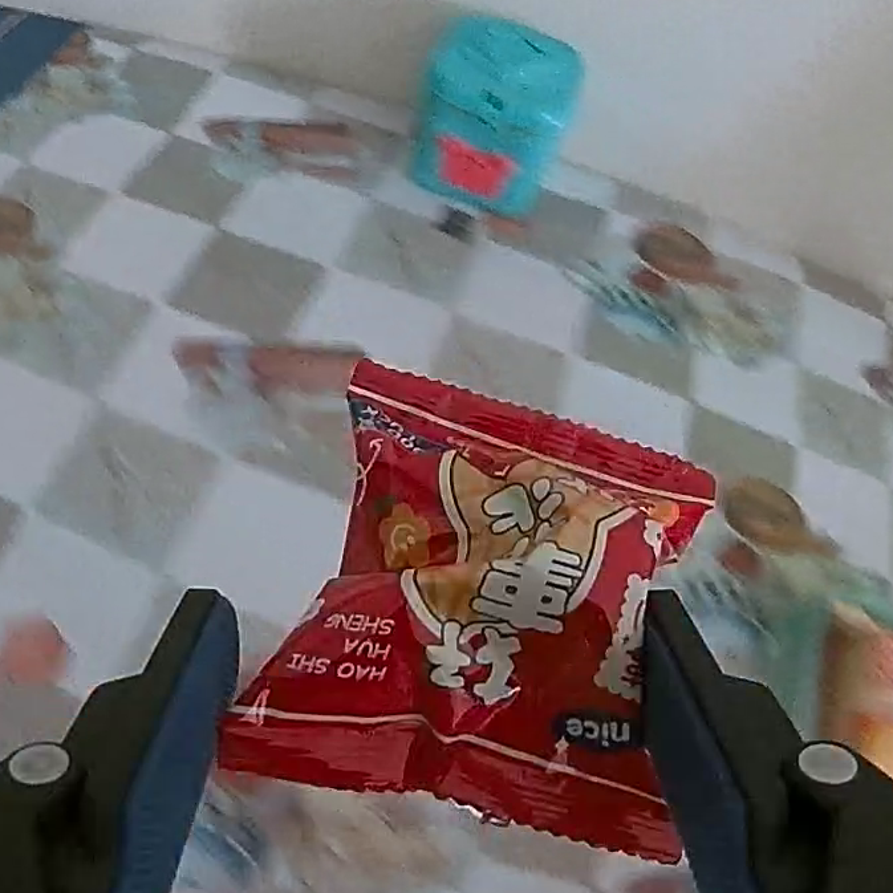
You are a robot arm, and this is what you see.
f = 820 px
| required jaw opening for the teal box at (498, 122) (centimetres) | 8 |
| farther from lens, the checkered tabletop at (110, 335) or the red snack packet at (495, 629) | checkered tabletop |
